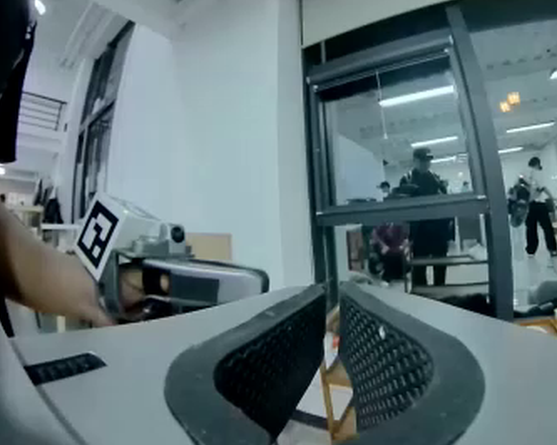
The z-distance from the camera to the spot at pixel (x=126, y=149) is 89 in.
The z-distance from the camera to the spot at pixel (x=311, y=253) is 53 in.
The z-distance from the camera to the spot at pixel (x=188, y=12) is 63 in.
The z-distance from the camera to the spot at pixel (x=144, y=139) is 79 in.
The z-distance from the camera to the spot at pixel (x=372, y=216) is 46 in.
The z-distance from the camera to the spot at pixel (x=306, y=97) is 52 in.
